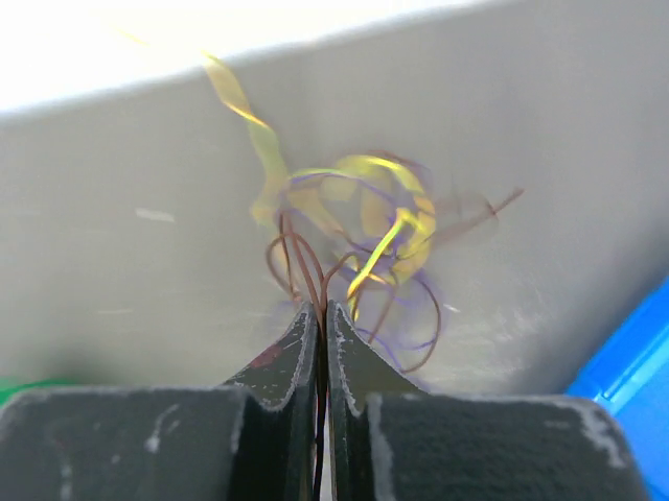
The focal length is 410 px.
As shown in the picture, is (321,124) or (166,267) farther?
(166,267)

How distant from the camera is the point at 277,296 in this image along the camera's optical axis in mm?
326

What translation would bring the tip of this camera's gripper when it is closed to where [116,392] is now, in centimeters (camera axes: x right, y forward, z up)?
(-1.5, -11.4, 0.8)

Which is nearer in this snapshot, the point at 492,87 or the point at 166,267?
the point at 492,87

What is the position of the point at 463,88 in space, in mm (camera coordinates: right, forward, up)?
(96, 304, 124)

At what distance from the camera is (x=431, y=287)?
306 mm

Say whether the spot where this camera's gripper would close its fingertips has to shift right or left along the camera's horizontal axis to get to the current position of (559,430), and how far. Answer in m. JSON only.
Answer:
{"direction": "right", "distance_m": 0.022}

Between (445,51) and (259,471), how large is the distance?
33.2 cm

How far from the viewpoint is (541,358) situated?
11.47 inches

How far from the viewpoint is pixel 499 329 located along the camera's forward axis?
29.7 centimetres

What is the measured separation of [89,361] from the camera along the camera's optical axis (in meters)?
0.355

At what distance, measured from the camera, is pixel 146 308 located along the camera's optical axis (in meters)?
0.346

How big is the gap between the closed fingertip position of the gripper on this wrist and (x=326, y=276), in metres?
0.171

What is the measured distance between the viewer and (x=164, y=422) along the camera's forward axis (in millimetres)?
33

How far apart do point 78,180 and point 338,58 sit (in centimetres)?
24.9

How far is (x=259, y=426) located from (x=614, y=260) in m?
0.320

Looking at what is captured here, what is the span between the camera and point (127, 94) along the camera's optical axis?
1.158ft

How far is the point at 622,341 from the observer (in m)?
0.254

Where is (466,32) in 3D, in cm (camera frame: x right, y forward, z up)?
(9.9, 30.4, 16.6)

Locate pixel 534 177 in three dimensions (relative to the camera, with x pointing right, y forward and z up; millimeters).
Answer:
(145, 294, 55)

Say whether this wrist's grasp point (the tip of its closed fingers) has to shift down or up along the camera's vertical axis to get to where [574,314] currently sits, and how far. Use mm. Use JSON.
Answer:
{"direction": "down", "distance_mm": 23}

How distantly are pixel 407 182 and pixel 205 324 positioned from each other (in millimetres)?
198

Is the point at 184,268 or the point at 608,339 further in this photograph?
the point at 184,268

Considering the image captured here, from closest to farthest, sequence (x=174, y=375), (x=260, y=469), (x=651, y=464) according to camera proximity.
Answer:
(x=260, y=469) < (x=651, y=464) < (x=174, y=375)

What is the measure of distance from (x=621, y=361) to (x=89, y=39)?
18.27 inches

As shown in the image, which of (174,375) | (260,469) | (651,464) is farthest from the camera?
(174,375)

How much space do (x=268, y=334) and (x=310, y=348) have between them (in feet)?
0.764
